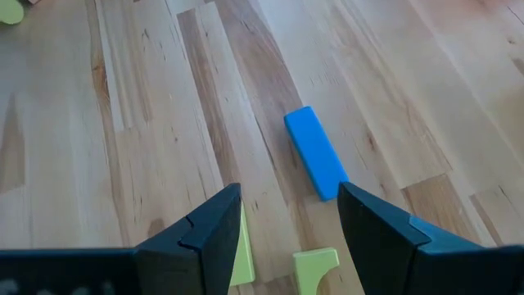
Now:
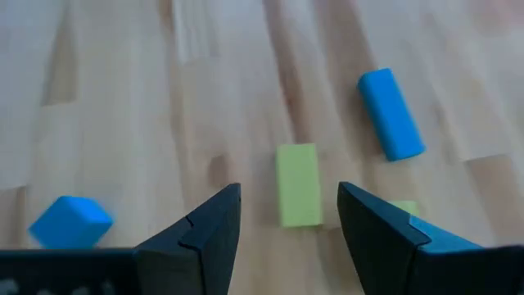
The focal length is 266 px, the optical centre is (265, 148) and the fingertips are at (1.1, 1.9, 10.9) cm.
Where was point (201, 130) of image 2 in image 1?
[138, 196]
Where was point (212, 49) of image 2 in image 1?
[145, 114]
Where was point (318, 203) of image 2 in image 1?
[250, 262]
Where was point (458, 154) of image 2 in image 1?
[395, 182]
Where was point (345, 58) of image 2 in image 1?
[273, 102]
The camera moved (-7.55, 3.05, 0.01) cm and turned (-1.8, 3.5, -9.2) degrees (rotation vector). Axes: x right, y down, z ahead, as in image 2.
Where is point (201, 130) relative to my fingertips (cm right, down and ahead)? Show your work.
Match in image 1: (138, 196)
Lens distortion: small
With the camera's turn undone = (138, 196) rotated by (1.8, -3.5, 9.2) degrees = (112, 166)
Parallax in x = 112 - 201 = -89 px
Pixels from centre = 112 - 265 = -153 px
Depth = (focal length · move right - pixels from centre · move ahead) / parallax = (266 · (-7.55) - (-153) · 0.01) / (-89) = (-2008.3 - (-1.53)) / (-89) = -2006.77 / (-89) = 22.5 cm
Right of the camera = (x - centre x) · depth / focal length = (201 - 265) · 22.5 / 266 = -5.4 cm
Down from the camera = (y - centre y) · depth / focal length = (130 - 148) · 22.5 / 266 = -1.5 cm
Offset = (right, down, depth) - fingertips = (-5.4, -1.5, 22.5) - (1.1, 1.9, 10.9) = (-6.5, -3.4, 11.6) cm
Is that point where the fingertips would close? no
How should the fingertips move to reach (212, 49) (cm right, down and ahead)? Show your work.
Match in image 1: (145, 114)
Lens distortion: small
With the camera's turn undone = (145, 114) rotated by (1.8, -3.5, 9.2) degrees = (132, 84)
Parallax in x = 132 - 212 = -80 px
Pixels from centre = 132 - 265 = -133 px
Depth = (focal length · move right - pixels from centre · move ahead) / parallax = (266 · (-7.55) - (-133) · 0.01) / (-80) = (-2008.3 - (-1.33)) / (-80) = -2006.97 / (-80) = 25.1 cm
Right of the camera = (x - centre x) · depth / focal length = (212 - 265) · 25.1 / 266 = -5.0 cm
Down from the camera = (y - centre y) · depth / focal length = (49 - 148) · 25.1 / 266 = -9.3 cm
Offset = (right, down, depth) - fingertips = (-5.0, -9.3, 25.1) - (1.1, 1.9, 10.9) = (-6.1, -11.2, 14.2) cm
Is that point where the fingertips would close? no
